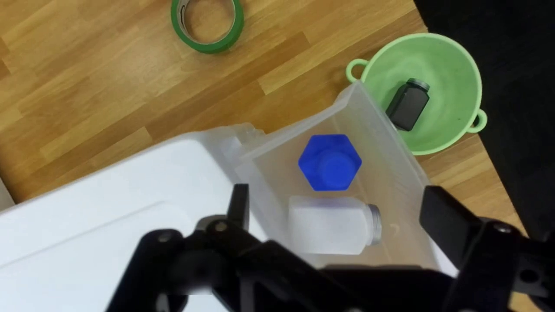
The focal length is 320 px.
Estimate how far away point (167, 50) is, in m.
0.480
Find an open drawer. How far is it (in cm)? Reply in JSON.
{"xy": [386, 147], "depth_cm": 20.7}
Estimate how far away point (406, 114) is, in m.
0.436
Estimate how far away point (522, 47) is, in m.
1.191
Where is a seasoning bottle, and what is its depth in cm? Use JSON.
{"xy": [324, 225], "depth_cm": 22.7}
